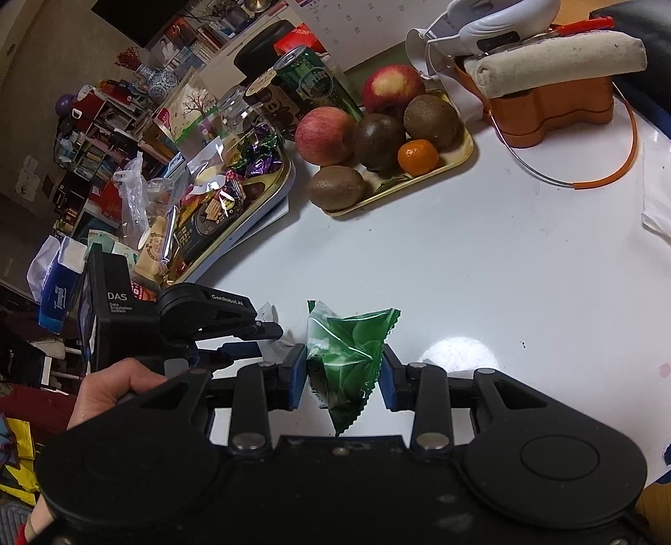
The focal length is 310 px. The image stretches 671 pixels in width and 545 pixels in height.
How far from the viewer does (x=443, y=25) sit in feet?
0.81

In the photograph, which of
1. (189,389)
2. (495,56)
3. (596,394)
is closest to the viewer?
(189,389)

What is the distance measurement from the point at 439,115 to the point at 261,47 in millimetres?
1482

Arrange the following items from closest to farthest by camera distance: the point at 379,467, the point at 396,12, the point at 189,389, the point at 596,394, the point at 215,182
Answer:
the point at 379,467 < the point at 189,389 < the point at 596,394 < the point at 396,12 < the point at 215,182

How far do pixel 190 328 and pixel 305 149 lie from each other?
0.25 metres

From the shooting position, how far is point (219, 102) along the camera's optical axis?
1.598 ft

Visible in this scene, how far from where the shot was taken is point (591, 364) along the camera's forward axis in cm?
16.3

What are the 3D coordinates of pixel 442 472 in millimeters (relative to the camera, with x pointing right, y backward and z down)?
(18, -47, 36)

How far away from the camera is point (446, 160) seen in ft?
0.99

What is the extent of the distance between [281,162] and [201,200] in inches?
5.64

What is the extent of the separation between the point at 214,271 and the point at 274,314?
0.18 metres

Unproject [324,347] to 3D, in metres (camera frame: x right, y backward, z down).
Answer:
(-0.008, -0.133, 0.032)

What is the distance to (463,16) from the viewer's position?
0.23 m

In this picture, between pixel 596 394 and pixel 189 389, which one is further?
pixel 596 394

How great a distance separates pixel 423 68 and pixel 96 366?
441 millimetres

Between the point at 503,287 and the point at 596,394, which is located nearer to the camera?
the point at 596,394

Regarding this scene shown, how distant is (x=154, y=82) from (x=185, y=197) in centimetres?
232.4

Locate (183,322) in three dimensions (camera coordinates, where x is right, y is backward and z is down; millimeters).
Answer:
(-116, -205, 35)

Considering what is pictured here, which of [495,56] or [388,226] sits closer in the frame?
[495,56]

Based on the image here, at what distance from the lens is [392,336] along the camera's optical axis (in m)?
0.27

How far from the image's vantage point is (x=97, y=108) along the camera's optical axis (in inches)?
71.30

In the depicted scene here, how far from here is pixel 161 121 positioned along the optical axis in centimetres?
56.7

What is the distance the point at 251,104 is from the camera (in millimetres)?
392
